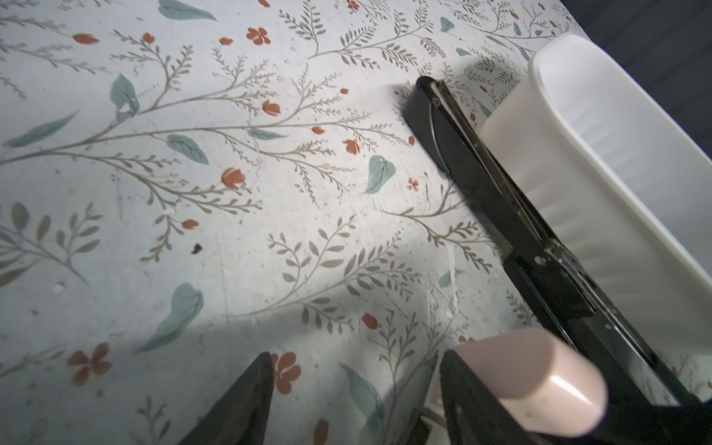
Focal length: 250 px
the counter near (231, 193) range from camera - 13.1 cm
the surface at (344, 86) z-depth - 18.9 cm
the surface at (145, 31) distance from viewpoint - 14.8 cm
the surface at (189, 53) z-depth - 15.2 cm
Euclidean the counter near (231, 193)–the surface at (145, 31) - 11.0 cm
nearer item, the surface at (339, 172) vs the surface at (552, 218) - The surface at (339, 172)
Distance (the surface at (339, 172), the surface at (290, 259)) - 6.1 cm
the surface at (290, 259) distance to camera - 13.0 cm
